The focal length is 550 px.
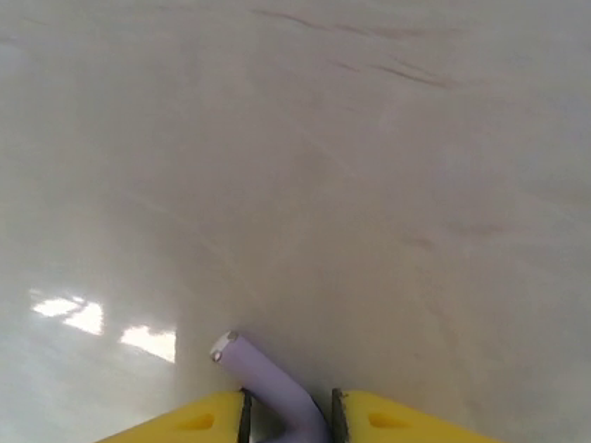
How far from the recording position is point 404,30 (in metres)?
0.076

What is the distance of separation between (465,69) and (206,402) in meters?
0.062

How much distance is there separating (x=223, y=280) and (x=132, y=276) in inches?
0.59

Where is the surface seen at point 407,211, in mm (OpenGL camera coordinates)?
(17, 1, -84)

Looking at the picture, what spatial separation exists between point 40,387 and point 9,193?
3.6 centimetres

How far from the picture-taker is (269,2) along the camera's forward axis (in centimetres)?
7.7

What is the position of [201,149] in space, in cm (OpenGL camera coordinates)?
(-1.4, 1.1, -8.3)

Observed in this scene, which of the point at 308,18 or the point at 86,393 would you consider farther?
the point at 86,393

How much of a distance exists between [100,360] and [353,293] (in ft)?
0.150

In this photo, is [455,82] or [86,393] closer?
[455,82]

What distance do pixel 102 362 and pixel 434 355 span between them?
5.6 centimetres

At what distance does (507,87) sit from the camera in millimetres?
77

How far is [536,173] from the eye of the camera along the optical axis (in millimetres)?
80

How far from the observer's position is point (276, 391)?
0.295 feet

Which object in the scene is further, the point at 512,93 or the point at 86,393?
the point at 86,393

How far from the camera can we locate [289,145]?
0.082 metres

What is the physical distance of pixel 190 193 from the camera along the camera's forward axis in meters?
0.086

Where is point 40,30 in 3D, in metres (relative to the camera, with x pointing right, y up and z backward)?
(-0.038, 0.028, -0.080)

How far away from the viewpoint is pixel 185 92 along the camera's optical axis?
8.1 cm

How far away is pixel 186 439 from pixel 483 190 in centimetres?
5.4

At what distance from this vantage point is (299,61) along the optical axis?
79mm
